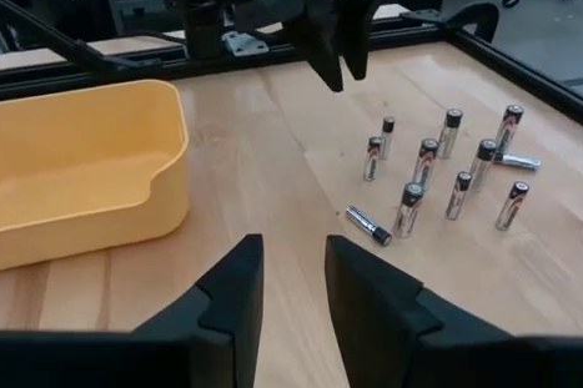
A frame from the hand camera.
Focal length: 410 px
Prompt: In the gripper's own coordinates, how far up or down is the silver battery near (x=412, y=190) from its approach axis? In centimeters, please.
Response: Down by 5.6 cm

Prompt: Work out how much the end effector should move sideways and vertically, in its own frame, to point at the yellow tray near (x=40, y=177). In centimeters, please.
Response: Left by 22.6 cm, down by 8.5 cm

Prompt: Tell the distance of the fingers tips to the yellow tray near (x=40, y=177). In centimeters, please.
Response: ~36.6 cm

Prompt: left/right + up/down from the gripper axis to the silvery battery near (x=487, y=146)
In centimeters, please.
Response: Right by 17.5 cm, down by 3.7 cm

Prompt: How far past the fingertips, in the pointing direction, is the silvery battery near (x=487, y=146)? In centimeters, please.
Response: ~22.0 cm

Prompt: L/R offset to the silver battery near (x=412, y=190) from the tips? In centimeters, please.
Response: Right by 10.0 cm

